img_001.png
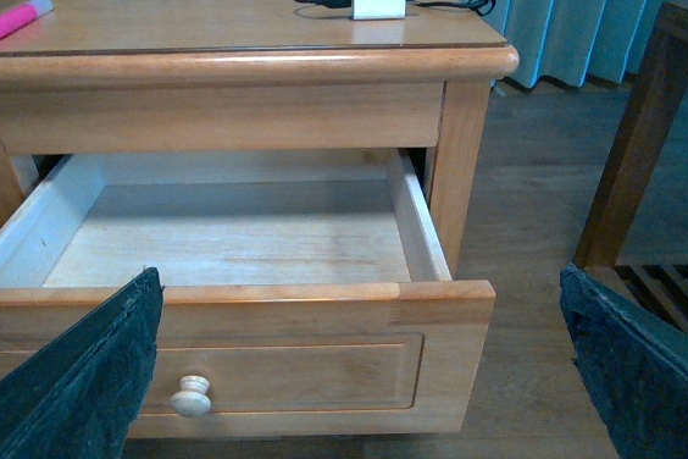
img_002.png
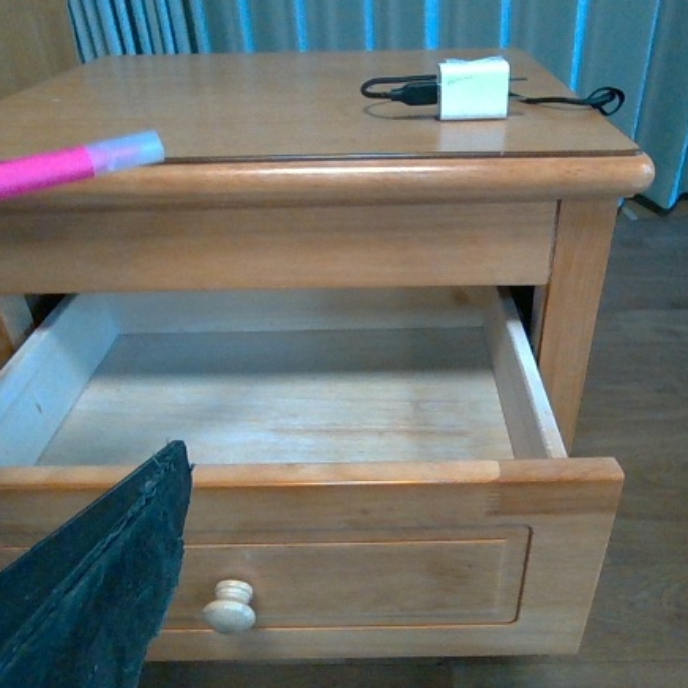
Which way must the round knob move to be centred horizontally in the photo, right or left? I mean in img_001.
right

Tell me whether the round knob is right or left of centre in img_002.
left

